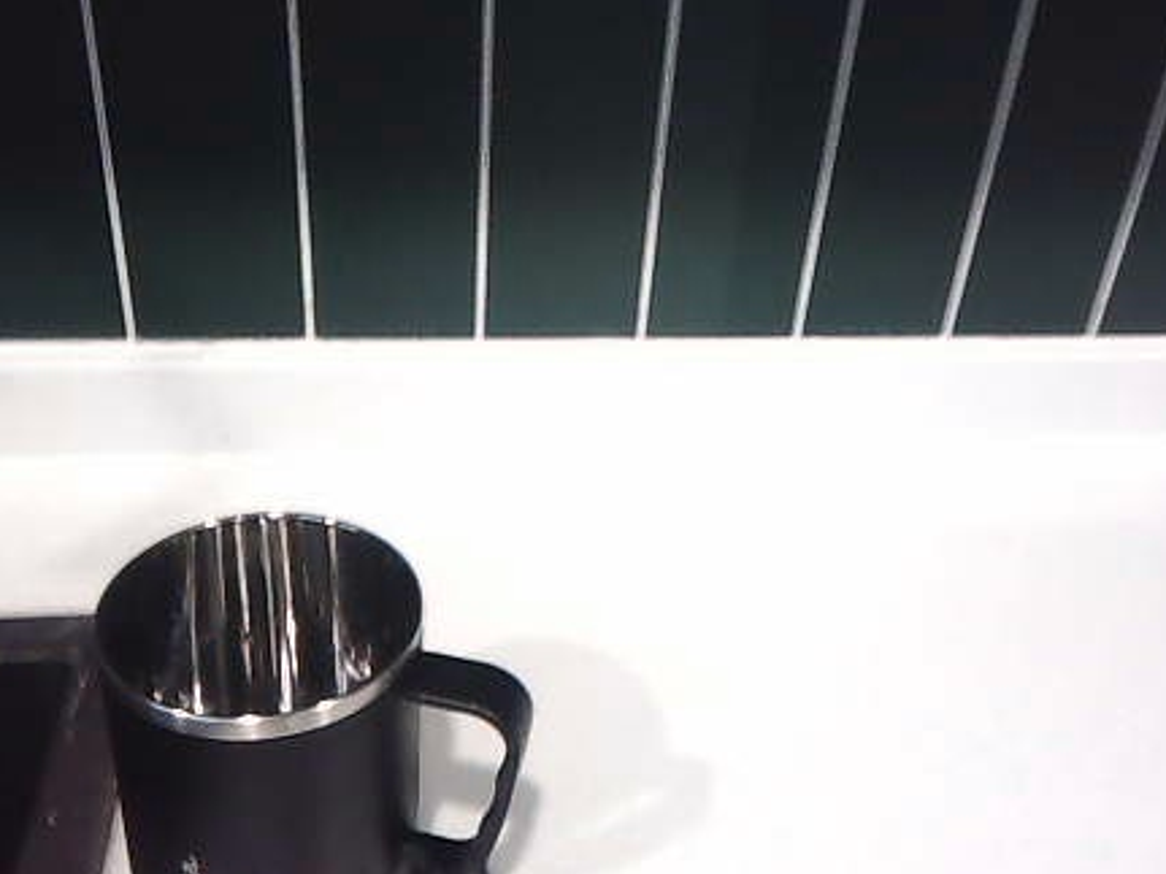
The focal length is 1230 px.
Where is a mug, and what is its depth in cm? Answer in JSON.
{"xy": [269, 672], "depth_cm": 37.1}
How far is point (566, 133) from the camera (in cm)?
52.3
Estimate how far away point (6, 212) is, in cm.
50.8
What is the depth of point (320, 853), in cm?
32.4
